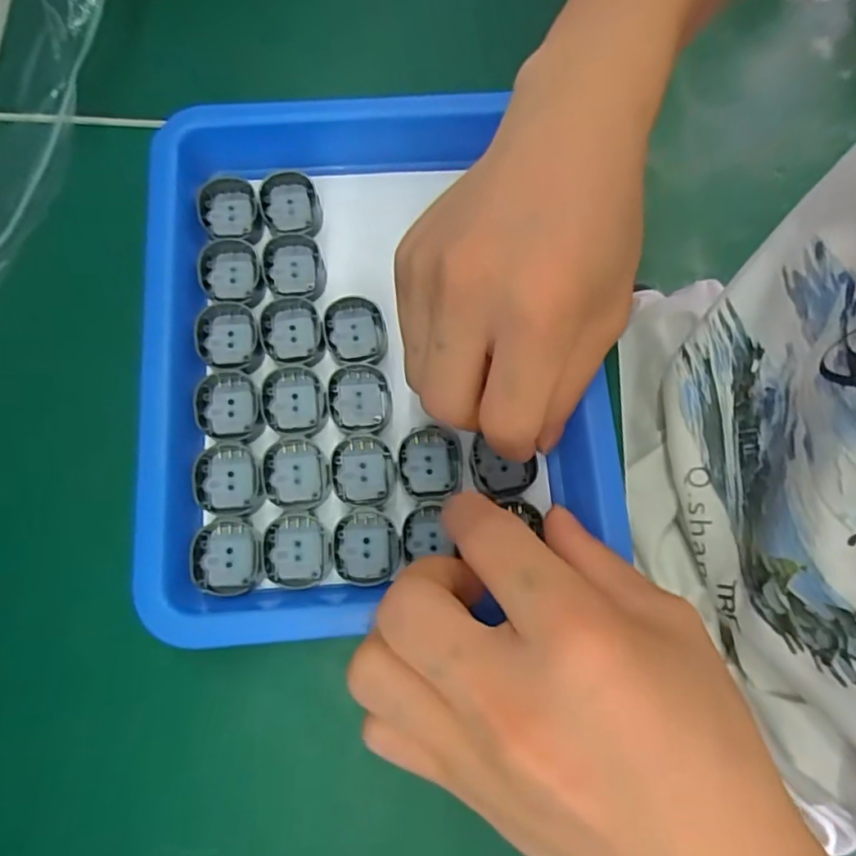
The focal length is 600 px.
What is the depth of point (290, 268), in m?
0.26
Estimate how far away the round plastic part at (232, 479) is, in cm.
23.3
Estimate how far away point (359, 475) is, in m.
0.23
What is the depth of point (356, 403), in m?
0.24
